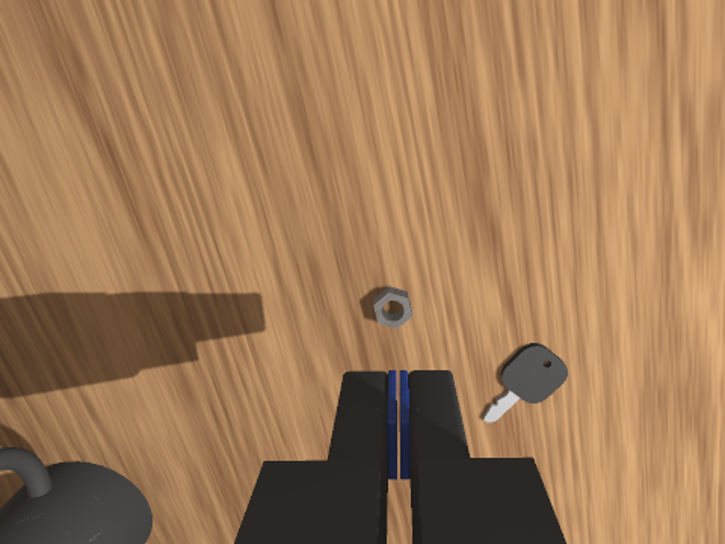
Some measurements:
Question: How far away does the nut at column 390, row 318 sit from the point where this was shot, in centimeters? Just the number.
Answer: 22.4

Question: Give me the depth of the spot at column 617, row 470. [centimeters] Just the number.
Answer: 25.0

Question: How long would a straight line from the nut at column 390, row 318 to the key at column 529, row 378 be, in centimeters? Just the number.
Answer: 7.6

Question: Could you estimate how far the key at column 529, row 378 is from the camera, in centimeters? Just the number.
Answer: 23.2

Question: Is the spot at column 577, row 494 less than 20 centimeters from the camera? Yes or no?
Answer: no

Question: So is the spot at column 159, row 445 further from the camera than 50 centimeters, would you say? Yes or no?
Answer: no

